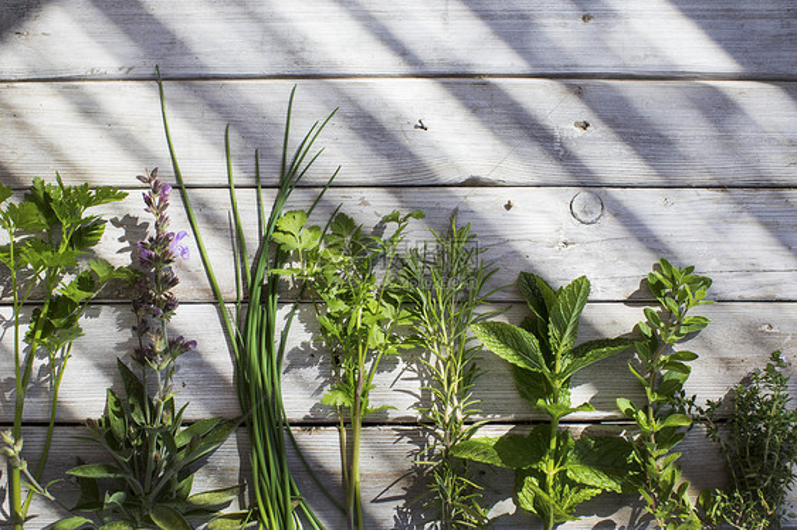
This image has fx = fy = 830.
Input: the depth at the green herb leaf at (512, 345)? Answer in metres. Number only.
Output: 0.484
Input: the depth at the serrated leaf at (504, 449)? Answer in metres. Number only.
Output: 0.489
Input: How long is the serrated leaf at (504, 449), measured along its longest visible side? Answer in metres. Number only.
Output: 0.055
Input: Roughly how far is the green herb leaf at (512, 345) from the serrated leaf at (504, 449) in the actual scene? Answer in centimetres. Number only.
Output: 6.2
